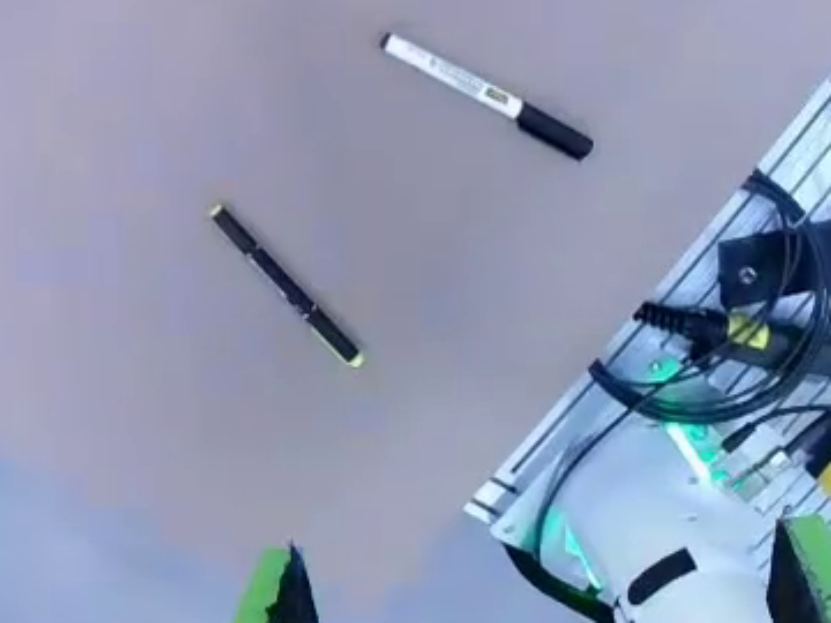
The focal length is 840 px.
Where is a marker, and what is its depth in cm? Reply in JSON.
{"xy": [511, 107], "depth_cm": 47.2}
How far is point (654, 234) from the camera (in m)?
0.526
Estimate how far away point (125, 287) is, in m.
0.485
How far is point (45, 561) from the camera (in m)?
1.603
